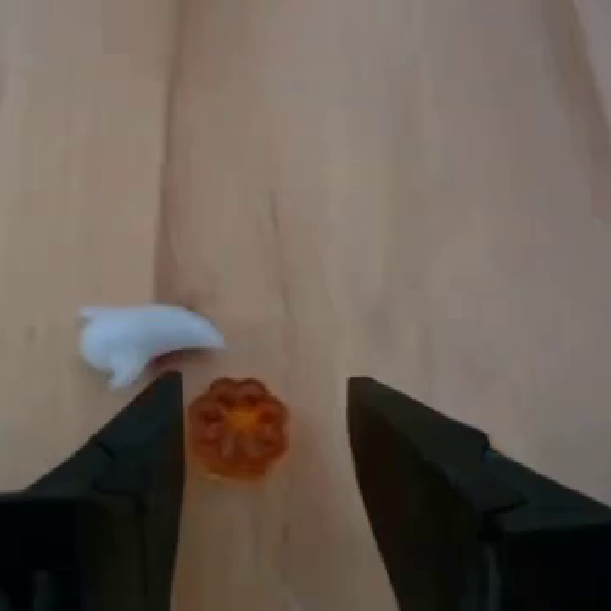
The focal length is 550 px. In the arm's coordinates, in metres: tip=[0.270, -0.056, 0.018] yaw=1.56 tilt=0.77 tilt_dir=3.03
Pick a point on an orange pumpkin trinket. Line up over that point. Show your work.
Orange pumpkin trinket: at (238, 430)
Where the gripper would land: (277, 427)
Gap right in the picture ≈ -0.010 m
Gap up in the picture ≈ -0.001 m
Picture right, in the arm's axes = (cos(yaw), sin(yaw)) = (cos(1.56), sin(1.56)) = (0.011, 1.000)
Picture up, in the arm's axes = (-sin(yaw), cos(yaw)) = (-1.000, 0.011)
Move = gap right * picture right + gap up * picture up = -0.010 * (0.011, 1.000) + (-0.001) * (-1.000, 0.011) = (0.001, -0.010) m
Target = tip + move = (0.270, -0.056) + (0.001, -0.010) = (0.271, -0.066) m
Distance to move = sqrt(0.001^2 + (-0.010)^2) = 0.010 m
Lined up before moving (within 0.02 m)? 0.010 < 0.02, so yes
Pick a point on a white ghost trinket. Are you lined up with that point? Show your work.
White ghost trinket: at (140, 340)
Where the gripper would land: (277, 427)
Gap right in the picture ≈ -0.033 m
Gap up in the picture ≈ 0.019 m
Picture right, in the arm's axes = (cos(yaw), sin(yaw)) = (cos(1.56), sin(1.56)) = (0.011, 1.000)
Picture up, in the arm's axes = (-sin(yaw), cos(yaw)) = (-1.000, 0.011)
Move = gap right * picture right + gap up * picture up = -0.033 * (0.011, 1.000) + 0.019 * (-1.000, 0.011) = (-0.019, -0.033) m
Target = tip + move = (0.270, -0.056) + (-0.019, -0.033) = (0.251, -0.089) m
Distance to move = sqrt((-0.019)^2 + (-0.033)^2) = 0.038 m
Lined up (within 0.02 m)? 0.038 >= 0.02, so no
